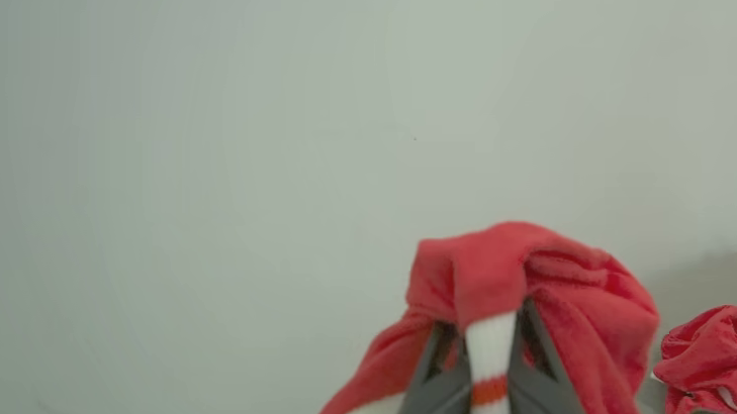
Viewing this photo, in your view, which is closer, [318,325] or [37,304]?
[37,304]

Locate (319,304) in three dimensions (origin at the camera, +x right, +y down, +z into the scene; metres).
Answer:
(-0.058, 0.118, 0.614)

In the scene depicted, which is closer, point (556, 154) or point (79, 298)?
point (79, 298)

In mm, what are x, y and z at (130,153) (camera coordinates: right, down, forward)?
(-207, -46, 488)

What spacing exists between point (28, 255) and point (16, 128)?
0.105m

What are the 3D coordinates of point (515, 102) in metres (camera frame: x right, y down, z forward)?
(0.206, -0.150, 0.696)

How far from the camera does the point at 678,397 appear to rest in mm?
440

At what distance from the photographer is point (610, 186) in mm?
849

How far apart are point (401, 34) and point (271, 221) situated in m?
0.260

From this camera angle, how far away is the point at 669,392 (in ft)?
1.496

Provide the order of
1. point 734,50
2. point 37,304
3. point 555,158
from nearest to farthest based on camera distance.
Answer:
point 37,304 → point 555,158 → point 734,50

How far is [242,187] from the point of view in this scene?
54.1 centimetres

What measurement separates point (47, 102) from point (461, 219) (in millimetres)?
464

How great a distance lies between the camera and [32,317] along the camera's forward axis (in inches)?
18.80

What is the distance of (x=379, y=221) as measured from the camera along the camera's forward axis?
0.630 m

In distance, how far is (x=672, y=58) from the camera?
86.2cm

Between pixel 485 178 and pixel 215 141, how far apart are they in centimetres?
35.8

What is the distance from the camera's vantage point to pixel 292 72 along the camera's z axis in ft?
1.776

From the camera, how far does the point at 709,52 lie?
36.23 inches

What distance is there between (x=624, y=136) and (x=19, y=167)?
2.739ft

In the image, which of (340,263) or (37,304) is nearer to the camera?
(37,304)

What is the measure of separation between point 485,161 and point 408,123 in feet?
0.460

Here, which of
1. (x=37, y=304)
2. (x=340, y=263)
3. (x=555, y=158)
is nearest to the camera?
(x=37, y=304)
